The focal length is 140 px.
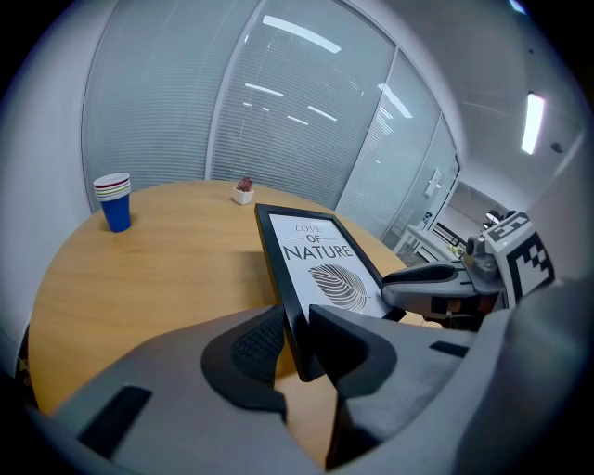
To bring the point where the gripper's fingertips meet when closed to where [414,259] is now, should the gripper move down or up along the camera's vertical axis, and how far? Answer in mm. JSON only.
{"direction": "down", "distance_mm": 395}

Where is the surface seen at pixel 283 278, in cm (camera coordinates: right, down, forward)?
(-1.3, 3.9, 12.6)

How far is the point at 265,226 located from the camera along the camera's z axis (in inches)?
6.10

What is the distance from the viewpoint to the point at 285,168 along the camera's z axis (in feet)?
3.16

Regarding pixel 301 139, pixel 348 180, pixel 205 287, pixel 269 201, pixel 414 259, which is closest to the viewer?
pixel 205 287

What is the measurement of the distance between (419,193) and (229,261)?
2.56m

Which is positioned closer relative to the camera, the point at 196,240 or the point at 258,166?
the point at 196,240

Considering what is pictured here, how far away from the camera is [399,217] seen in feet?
5.92

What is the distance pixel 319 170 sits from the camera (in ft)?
3.46

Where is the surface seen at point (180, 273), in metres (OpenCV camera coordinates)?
(-0.176, 0.054, 0.172)

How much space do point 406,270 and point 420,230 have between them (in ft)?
5.58

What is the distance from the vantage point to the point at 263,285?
0.689 ft

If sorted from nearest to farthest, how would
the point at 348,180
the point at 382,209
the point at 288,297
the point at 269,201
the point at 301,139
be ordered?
the point at 288,297, the point at 269,201, the point at 301,139, the point at 348,180, the point at 382,209

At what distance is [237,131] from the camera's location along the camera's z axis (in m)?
0.71

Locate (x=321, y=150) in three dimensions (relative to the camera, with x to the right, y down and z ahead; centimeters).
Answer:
(18.6, -66.3, 96.3)

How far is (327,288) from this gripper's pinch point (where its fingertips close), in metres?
0.04

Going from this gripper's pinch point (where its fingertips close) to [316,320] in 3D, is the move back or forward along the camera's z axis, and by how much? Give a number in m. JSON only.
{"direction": "back", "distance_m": 0.023}

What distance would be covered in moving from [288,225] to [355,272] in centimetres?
10.6

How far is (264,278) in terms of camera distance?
22.2cm

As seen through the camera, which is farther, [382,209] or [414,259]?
[414,259]

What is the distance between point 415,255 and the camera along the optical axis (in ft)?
8.41

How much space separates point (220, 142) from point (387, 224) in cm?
209.9

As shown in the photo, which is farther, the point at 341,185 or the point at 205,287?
the point at 341,185

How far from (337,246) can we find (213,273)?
0.19 metres

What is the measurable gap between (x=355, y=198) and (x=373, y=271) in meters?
1.32

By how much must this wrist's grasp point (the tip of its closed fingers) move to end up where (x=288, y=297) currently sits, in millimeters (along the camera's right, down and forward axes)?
(-16, -1, 7)

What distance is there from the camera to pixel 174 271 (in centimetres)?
16.9
